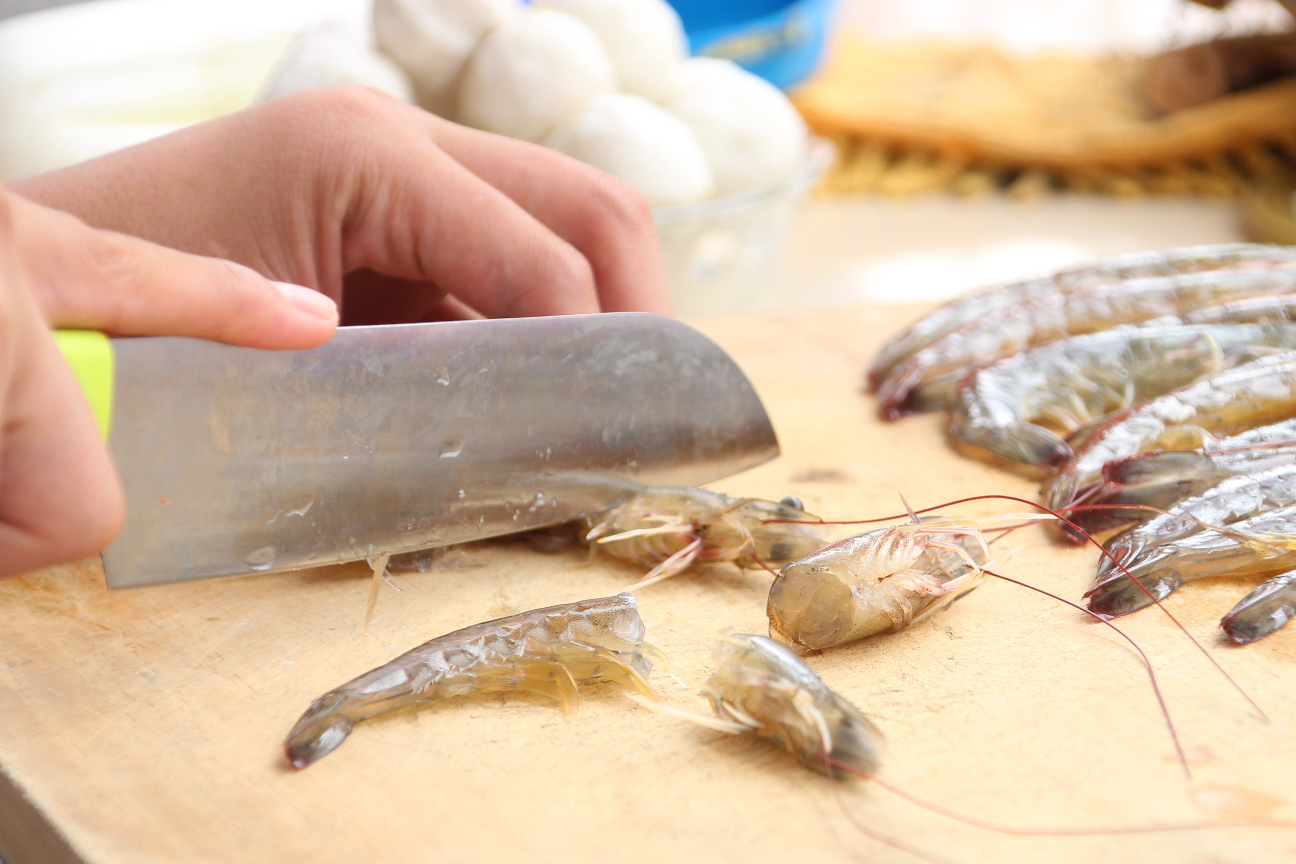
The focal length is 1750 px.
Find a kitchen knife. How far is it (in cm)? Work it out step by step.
Position in the image: (399, 434)
Endpoints: (115, 459), (759, 402)
Size in the image = √((759 - 115)² + (459 - 402)²) = 647 px
Real size ≈ 13.8 cm
Distance from the camera = focal length · real size / size in the image = 1750 · 13.8 / 647 = 37.3 cm
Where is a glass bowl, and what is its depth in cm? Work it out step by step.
Position in the image: (732, 240)
Endpoints: (671, 295), (833, 149)
Size in the image = √((833 - 671)² + (295 - 149)²) = 218 px
Real size ≈ 6.7 cm
Distance from the camera = focal length · real size / size in the image = 1750 · 6.7 / 218 = 53.8 cm
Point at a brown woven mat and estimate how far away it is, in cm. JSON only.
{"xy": [1049, 122], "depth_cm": 74.9}
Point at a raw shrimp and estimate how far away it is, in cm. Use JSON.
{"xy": [1158, 363], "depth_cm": 46.7}
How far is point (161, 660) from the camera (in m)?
0.358
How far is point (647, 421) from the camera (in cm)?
39.8
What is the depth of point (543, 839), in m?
0.316
